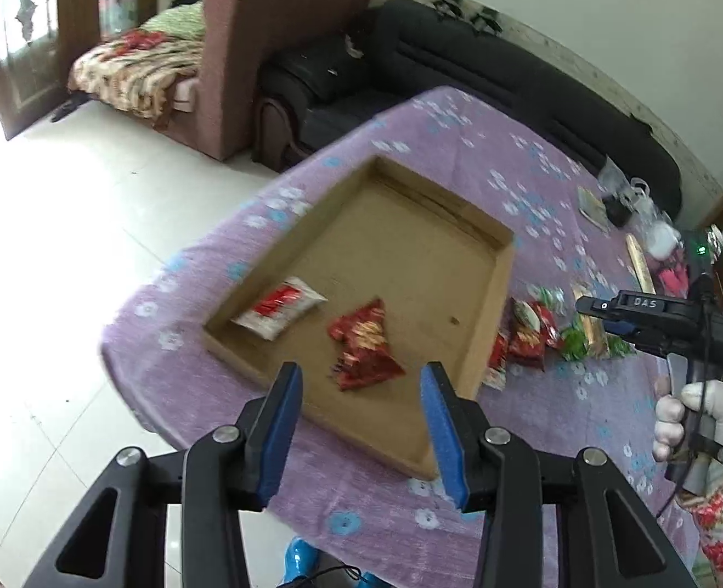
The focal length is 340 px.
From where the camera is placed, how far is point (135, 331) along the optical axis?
0.237 meters

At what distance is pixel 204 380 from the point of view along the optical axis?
234 millimetres

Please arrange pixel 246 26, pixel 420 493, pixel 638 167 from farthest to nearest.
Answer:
pixel 638 167 > pixel 246 26 > pixel 420 493

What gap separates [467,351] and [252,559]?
841 millimetres

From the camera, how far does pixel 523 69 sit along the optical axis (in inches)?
45.58

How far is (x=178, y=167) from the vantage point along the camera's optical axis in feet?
4.457

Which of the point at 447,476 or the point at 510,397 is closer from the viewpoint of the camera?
the point at 447,476

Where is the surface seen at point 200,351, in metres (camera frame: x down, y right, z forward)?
(0.046, -0.127, 0.243)

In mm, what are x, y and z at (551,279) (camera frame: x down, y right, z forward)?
(-19, 262, 413)

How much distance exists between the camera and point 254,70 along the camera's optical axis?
1121 millimetres

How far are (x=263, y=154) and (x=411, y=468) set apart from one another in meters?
1.542

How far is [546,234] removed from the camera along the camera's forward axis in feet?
1.513

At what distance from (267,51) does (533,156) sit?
1.135m

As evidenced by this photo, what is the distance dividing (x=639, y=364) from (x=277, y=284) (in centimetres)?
52.0

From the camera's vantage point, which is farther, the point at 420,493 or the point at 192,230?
the point at 192,230

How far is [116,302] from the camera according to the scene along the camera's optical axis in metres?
0.957

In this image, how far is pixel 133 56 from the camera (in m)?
1.220

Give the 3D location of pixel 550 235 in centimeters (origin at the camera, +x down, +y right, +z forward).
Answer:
(-9.0, 29.5, 46.3)

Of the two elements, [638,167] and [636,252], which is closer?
[636,252]

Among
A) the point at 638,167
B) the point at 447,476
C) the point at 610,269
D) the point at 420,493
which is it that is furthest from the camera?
the point at 638,167

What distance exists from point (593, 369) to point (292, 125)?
1.354 meters

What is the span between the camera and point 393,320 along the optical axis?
1.016 ft

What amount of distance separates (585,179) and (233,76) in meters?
1.265
